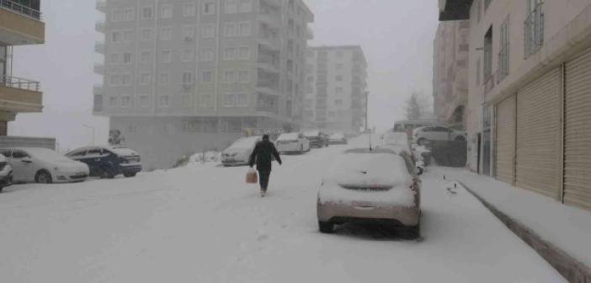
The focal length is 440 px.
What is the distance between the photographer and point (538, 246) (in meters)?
6.34

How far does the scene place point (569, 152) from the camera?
962 cm

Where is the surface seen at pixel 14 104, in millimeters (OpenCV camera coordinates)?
(-13101, -1709, 20500)

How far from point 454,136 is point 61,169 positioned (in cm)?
2254

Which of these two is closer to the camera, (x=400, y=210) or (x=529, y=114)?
(x=400, y=210)

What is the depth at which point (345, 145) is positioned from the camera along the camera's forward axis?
43719 mm

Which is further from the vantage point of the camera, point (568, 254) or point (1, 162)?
point (1, 162)

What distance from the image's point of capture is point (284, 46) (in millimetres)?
57000

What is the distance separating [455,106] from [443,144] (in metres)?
10.3

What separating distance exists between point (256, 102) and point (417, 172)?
4285 centimetres

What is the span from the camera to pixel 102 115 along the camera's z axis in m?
56.8

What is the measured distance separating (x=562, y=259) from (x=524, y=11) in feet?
34.5

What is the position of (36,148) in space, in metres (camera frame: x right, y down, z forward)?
(-9.83, 0.27, 16.69)

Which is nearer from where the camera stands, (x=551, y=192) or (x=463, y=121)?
(x=551, y=192)

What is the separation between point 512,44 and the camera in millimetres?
14930

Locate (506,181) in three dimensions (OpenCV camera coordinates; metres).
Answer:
(7.47, 1.42, 15.56)

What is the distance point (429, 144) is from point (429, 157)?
286cm

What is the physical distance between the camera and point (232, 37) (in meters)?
51.7

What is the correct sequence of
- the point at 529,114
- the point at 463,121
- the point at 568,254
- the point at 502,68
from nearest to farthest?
1. the point at 568,254
2. the point at 529,114
3. the point at 502,68
4. the point at 463,121

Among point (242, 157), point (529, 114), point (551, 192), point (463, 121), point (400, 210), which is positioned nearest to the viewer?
point (400, 210)

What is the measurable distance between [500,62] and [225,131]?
1577 inches

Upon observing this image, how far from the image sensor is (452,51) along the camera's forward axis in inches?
1732

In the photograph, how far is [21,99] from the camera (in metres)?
20.7
